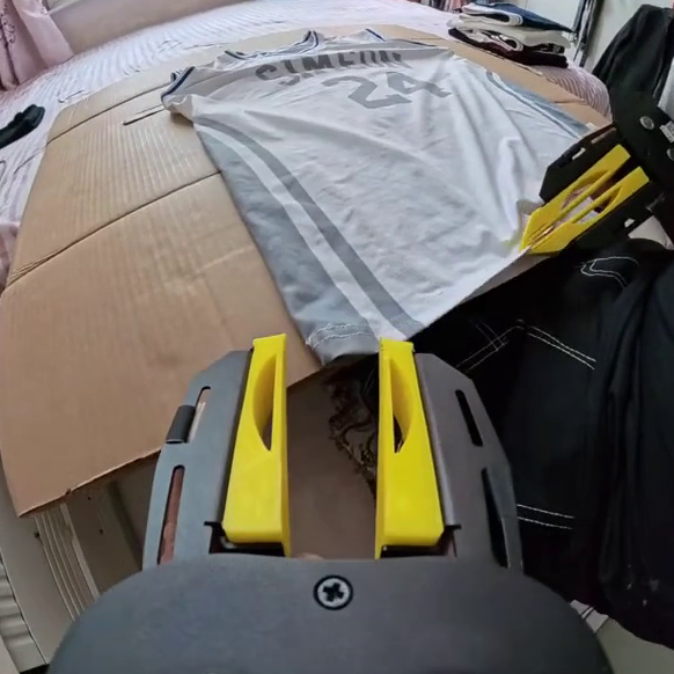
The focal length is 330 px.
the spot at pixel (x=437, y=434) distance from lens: 8.3 cm.
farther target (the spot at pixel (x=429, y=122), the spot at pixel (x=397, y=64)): The spot at pixel (x=397, y=64).
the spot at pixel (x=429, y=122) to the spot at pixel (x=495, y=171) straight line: 11.2 cm.
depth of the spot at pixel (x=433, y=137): 32.9 cm.
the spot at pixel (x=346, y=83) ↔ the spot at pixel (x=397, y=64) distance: 17.1 cm.
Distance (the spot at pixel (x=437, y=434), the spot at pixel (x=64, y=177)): 54.0 cm.
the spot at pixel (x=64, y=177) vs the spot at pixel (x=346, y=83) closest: The spot at pixel (x=64, y=177).
